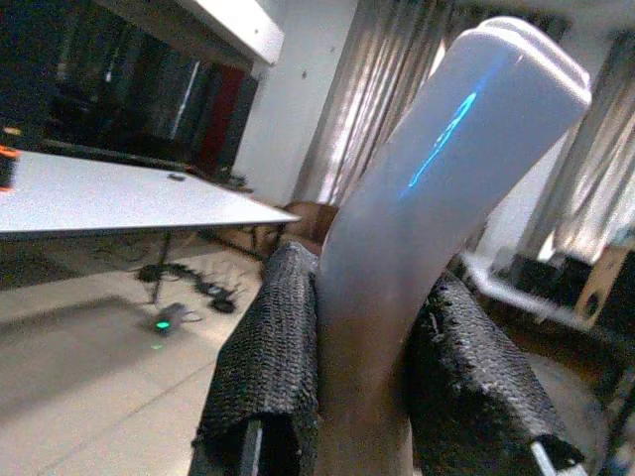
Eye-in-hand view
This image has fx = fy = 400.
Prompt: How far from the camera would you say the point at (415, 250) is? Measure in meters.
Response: I'd say 0.067 m.

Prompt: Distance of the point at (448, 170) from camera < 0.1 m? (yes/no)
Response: Yes

